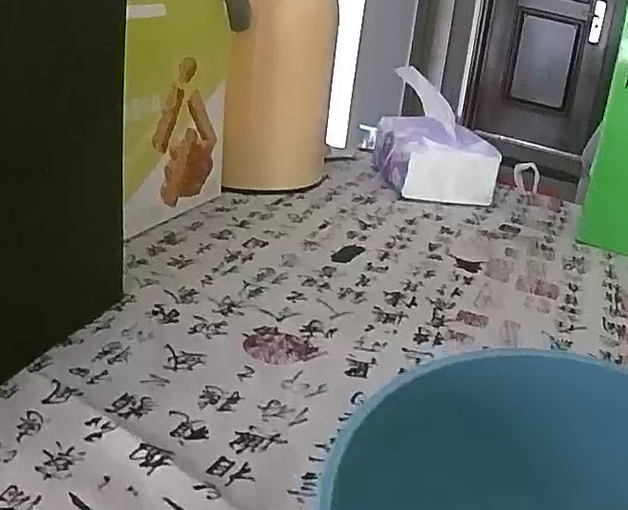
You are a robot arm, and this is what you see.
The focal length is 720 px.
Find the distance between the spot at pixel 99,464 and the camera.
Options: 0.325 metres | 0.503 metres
0.325 metres
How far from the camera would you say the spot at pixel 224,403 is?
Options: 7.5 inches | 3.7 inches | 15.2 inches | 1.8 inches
15.2 inches
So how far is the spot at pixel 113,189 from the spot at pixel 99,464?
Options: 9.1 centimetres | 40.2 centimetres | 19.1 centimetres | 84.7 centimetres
19.1 centimetres
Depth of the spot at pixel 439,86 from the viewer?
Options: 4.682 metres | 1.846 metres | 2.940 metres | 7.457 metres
4.682 metres
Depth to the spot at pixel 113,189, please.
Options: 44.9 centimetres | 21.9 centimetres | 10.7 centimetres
44.9 centimetres
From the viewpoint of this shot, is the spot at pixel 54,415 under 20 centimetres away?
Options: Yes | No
No
